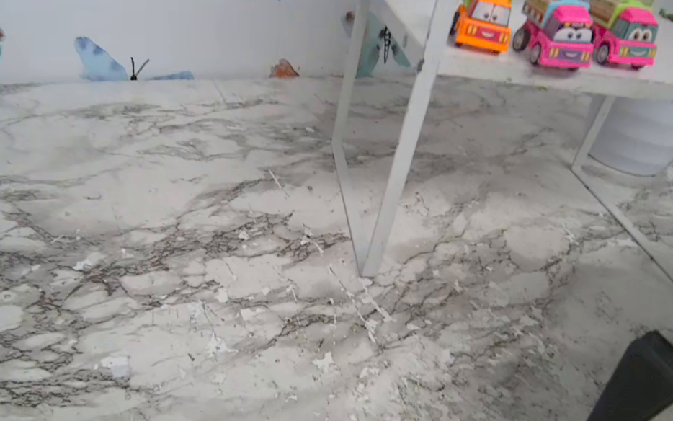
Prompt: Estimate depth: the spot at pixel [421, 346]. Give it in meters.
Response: Around 0.329 m.

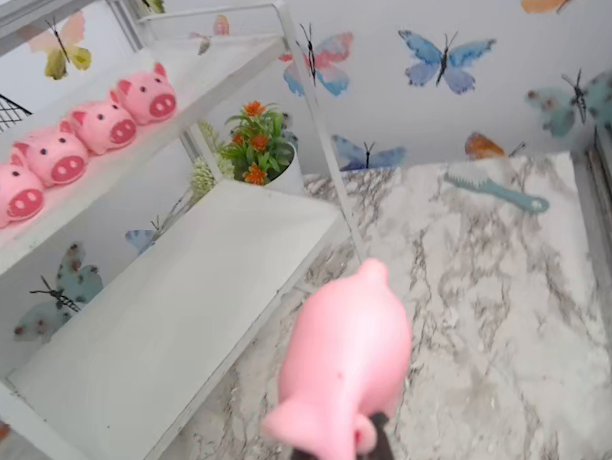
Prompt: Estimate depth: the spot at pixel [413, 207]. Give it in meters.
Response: Around 0.689 m.

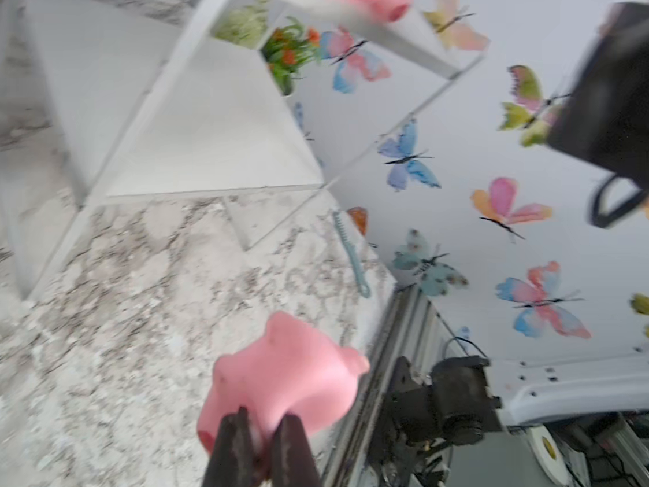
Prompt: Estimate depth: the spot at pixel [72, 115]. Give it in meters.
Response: Around 0.242 m.

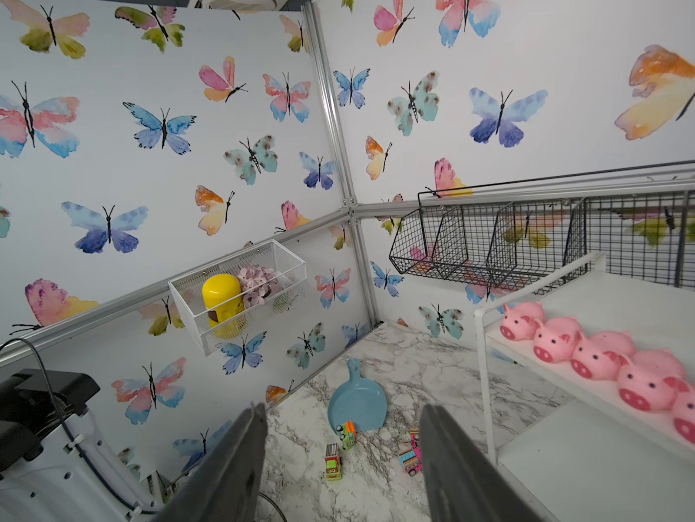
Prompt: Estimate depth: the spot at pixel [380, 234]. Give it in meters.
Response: Around 0.928 m.

